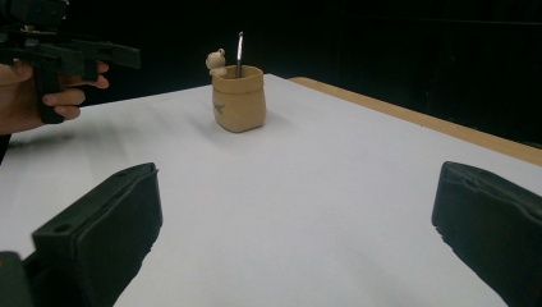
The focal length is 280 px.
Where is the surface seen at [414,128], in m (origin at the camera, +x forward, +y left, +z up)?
(0.398, -0.208, 0.036)

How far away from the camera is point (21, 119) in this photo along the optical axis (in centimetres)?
35.2

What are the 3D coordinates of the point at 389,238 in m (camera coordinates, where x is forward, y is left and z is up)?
(0.220, -0.094, -0.068)

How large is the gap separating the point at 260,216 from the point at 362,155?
16.0cm

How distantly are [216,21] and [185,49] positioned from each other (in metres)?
0.171

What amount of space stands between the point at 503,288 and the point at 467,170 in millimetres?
28

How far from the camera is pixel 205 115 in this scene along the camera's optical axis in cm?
45.6

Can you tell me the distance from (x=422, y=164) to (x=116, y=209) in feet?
1.070

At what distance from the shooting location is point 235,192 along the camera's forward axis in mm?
276

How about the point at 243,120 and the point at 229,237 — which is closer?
the point at 229,237

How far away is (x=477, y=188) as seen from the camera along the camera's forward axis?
0.221ft

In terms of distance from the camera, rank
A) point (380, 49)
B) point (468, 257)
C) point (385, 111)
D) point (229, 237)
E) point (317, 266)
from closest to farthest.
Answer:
1. point (468, 257)
2. point (317, 266)
3. point (229, 237)
4. point (385, 111)
5. point (380, 49)

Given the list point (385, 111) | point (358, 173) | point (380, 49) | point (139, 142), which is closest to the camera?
point (358, 173)

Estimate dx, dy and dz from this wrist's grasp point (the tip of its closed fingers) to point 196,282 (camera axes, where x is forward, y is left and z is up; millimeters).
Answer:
(76, 59, -81)

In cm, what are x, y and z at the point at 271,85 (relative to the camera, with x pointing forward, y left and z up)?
(60.9, -0.2, 14.9)

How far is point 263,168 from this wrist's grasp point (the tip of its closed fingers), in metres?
0.203

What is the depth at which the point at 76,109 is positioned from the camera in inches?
14.37

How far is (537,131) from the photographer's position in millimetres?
1611

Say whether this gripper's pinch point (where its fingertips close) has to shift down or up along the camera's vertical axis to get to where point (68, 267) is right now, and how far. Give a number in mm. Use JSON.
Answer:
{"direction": "down", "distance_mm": 16}

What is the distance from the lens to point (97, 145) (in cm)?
36.9

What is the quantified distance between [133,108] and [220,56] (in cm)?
21.1

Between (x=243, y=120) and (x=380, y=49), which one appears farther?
(x=380, y=49)

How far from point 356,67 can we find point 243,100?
4.245 feet

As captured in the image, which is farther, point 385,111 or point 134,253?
point 385,111

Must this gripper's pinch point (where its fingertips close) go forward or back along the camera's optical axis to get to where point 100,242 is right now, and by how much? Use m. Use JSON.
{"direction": "back", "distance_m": 0.052}

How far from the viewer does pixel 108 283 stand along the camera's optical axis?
0.063m

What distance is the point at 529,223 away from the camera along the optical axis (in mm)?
57
